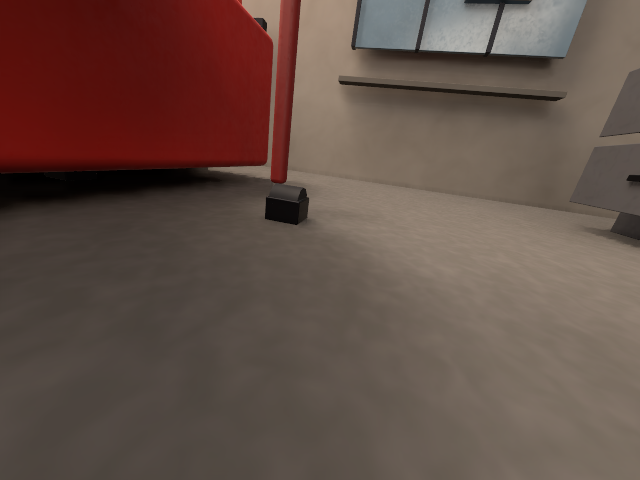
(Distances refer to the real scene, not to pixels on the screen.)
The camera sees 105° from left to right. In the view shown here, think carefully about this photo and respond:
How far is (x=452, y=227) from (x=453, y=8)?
2.28 metres

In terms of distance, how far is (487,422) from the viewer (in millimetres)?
249

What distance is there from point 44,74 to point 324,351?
86.9 centimetres

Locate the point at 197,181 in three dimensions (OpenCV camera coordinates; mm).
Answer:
(-699, -334, 1397)

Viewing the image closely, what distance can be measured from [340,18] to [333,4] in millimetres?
142

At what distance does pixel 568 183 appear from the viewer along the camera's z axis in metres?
2.42

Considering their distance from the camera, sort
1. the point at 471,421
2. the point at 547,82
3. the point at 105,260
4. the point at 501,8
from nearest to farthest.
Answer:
the point at 471,421 → the point at 105,260 → the point at 501,8 → the point at 547,82

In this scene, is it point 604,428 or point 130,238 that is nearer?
point 604,428

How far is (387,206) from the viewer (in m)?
1.41

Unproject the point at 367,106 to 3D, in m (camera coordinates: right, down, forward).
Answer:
(0.512, -1.438, 2.636)

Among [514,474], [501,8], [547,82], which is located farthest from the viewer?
[547,82]

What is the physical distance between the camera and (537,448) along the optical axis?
9.09 inches

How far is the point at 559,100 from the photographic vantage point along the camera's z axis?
225.2cm

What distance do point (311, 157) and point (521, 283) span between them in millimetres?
2649

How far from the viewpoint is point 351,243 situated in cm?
71.9

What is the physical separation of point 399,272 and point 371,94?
261.8 centimetres

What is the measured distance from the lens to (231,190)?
1269 millimetres

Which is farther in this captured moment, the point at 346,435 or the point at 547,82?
the point at 547,82

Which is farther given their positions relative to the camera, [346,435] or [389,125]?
[389,125]

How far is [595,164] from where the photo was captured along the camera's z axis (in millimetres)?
1412

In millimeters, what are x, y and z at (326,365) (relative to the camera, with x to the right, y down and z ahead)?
(8, 149, 291)

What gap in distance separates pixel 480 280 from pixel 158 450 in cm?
64.7

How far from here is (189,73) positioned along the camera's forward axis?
0.96 meters
